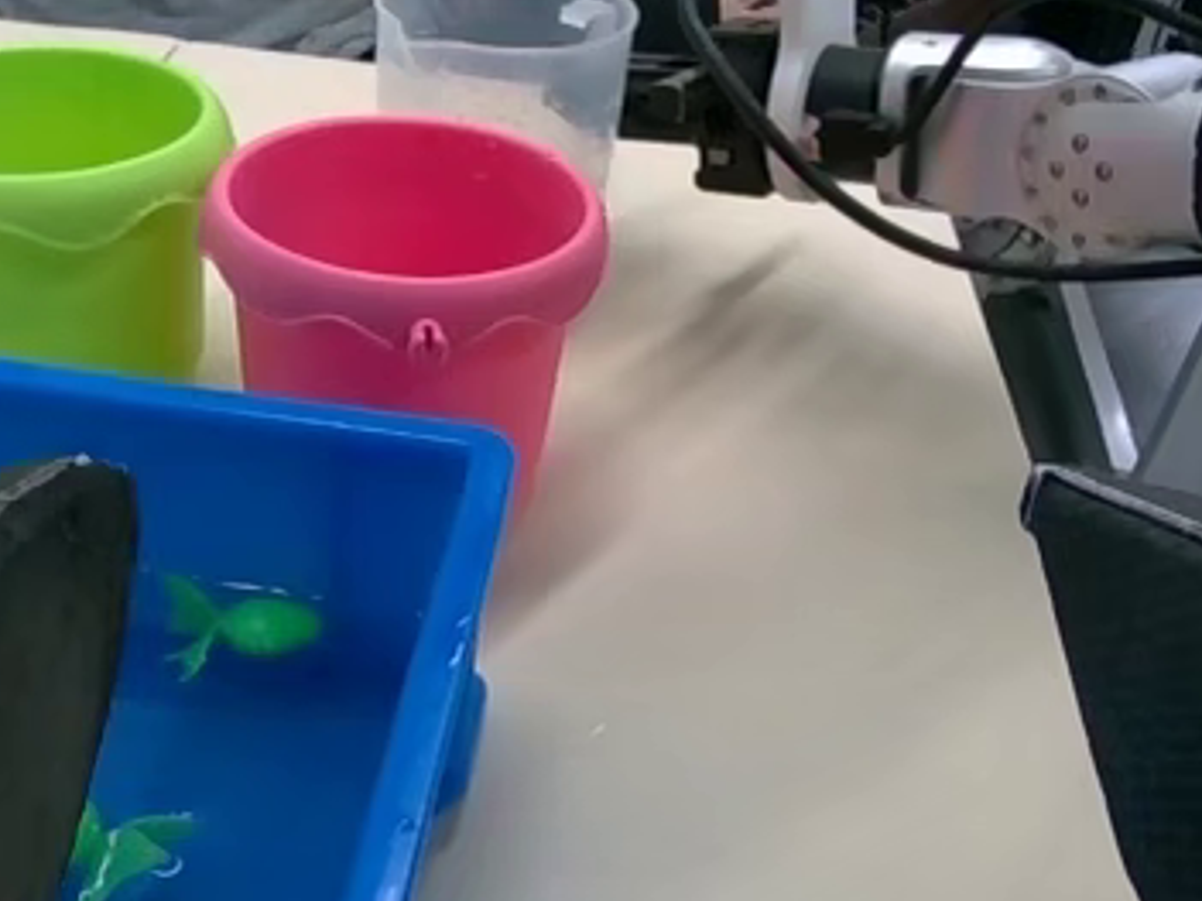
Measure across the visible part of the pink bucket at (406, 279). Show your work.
Physical size ≈ 10.1 cm
Edge pixels: (202, 210), (562, 332)
Size in the image = √((562 − 202)² + (332 − 210)²) = 380 px
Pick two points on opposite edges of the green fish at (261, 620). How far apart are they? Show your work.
Physical size ≈ 3.7 cm
Edge pixels: (173, 628), (317, 616)
Size in the image = √((317 − 173)² + (628 − 616)²) = 144 px
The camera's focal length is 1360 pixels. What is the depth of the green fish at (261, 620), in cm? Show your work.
Distance from the camera = focal length × physical size / size in the image = 1360 × 3.7 / 144 = 34.9 cm
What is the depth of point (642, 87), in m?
0.518
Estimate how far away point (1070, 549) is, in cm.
9.6
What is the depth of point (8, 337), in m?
0.390
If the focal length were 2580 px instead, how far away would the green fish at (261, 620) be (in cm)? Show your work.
Distance from the camera = focal length × physical size / size in the image = 2580 × 3.7 / 144 = 66.3 cm
